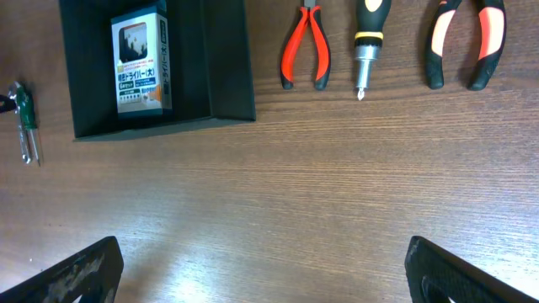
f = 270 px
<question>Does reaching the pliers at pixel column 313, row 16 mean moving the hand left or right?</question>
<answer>Right</answer>
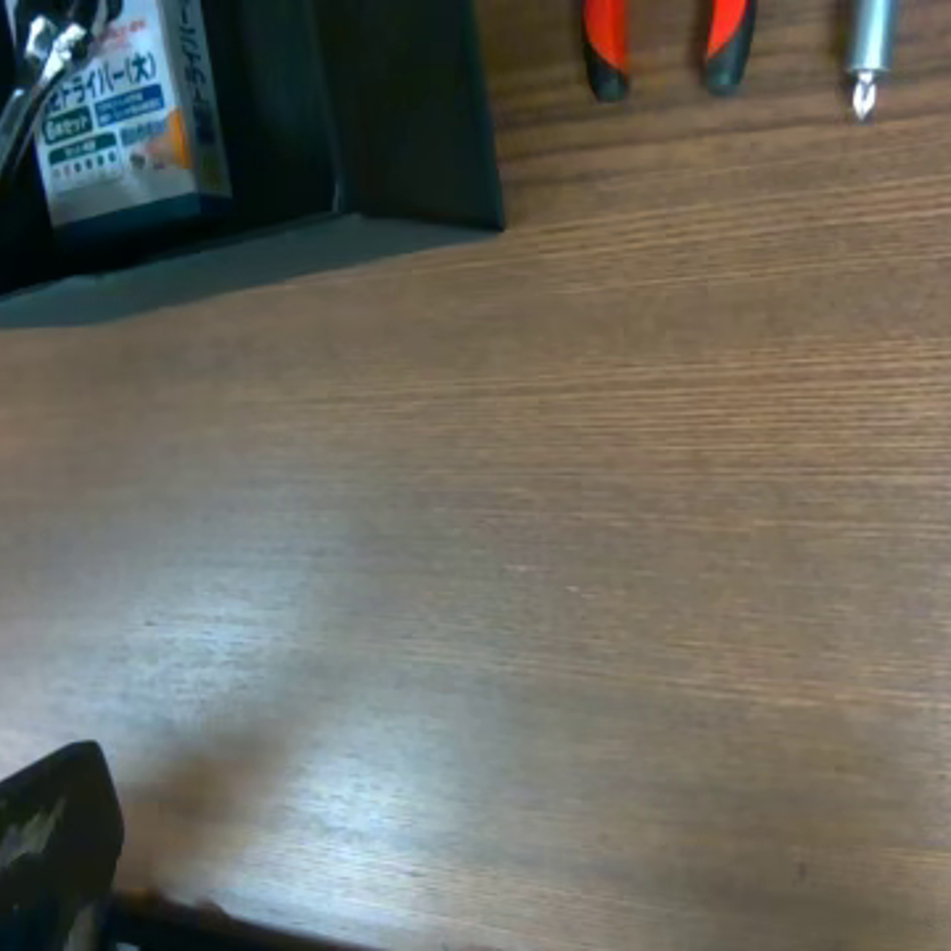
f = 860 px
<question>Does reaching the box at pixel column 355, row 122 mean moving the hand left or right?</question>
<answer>Left</answer>
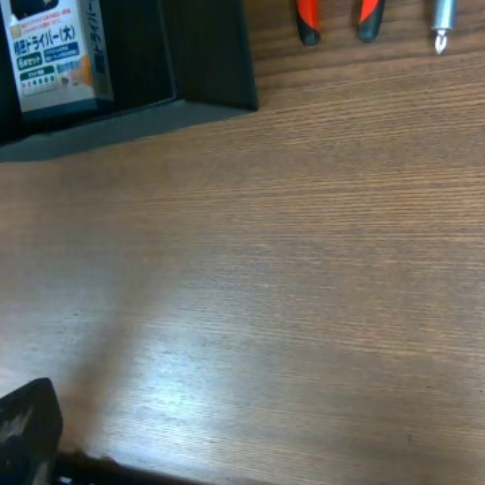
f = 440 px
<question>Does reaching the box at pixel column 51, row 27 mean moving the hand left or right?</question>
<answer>Left</answer>
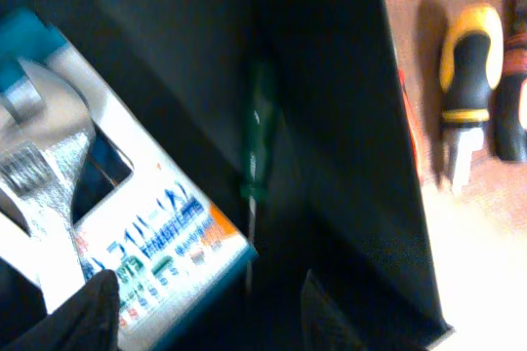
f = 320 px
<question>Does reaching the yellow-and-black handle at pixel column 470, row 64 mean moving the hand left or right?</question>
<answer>Right</answer>
